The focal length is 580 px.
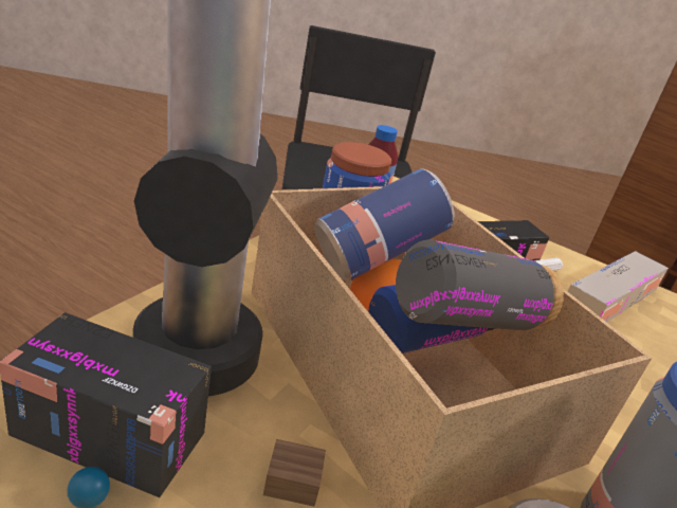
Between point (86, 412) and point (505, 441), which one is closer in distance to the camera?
point (86, 412)

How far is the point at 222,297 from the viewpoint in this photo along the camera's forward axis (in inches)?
18.21

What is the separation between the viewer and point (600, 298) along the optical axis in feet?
2.229

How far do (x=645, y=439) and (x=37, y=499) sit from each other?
1.318 ft

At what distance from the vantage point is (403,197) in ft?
1.773

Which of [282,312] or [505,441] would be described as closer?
[505,441]

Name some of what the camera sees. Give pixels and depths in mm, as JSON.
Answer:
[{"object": "can", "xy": [384, 223], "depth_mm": 531}, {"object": "box", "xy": [619, 285], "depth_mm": 719}, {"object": "jar", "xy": [476, 288], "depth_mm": 419}, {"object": "ball", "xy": [88, 487], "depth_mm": 370}]

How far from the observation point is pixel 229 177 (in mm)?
387

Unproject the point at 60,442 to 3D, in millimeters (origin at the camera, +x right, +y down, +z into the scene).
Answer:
(-191, 130, 402)

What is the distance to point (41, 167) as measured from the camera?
2518 millimetres

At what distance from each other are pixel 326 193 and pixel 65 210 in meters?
1.965

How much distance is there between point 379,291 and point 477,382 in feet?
0.474

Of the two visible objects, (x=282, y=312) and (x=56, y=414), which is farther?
(x=282, y=312)

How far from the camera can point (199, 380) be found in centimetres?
40.3

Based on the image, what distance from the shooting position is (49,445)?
1.337 feet

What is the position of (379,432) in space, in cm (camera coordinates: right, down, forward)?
(2.9, 12.7, 41.6)

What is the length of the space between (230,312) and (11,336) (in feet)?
4.681

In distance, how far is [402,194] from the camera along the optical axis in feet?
1.779
